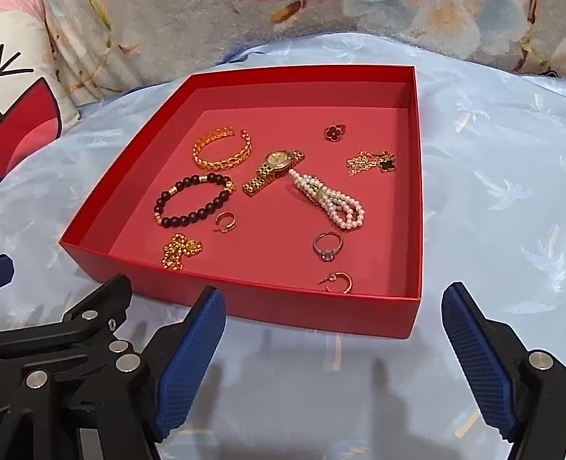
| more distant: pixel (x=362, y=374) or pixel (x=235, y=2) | pixel (x=235, y=2) |
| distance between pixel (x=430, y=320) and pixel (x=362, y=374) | 5.2 centimeters |
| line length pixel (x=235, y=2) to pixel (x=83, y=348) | 41.4 centimeters |
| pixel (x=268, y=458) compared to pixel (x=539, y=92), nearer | pixel (x=268, y=458) |
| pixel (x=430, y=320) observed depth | 18.8 centimeters |
